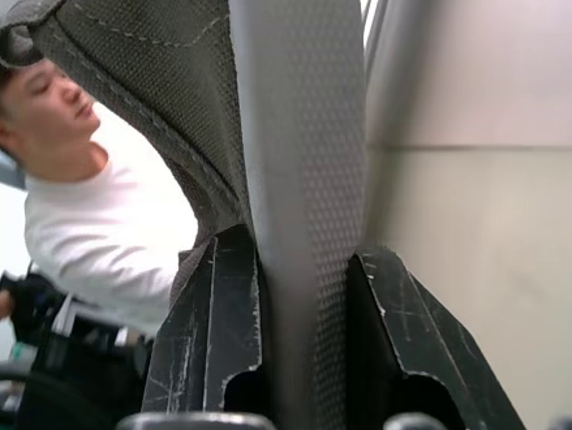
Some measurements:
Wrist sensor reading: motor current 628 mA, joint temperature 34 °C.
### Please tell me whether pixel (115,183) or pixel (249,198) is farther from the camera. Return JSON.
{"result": "pixel (115,183)"}

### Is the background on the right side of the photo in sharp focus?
No, the pale background on the right is blurry.

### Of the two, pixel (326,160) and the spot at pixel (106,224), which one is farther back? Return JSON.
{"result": "spot at pixel (106,224)"}

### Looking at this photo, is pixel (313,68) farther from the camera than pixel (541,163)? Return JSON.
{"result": false}

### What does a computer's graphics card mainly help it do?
Draw images on a screen

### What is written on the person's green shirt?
The shirt is white, not green.

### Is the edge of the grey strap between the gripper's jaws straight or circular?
Straight

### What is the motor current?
628 mA

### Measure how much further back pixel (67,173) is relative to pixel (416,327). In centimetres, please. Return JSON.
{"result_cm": 78.7}

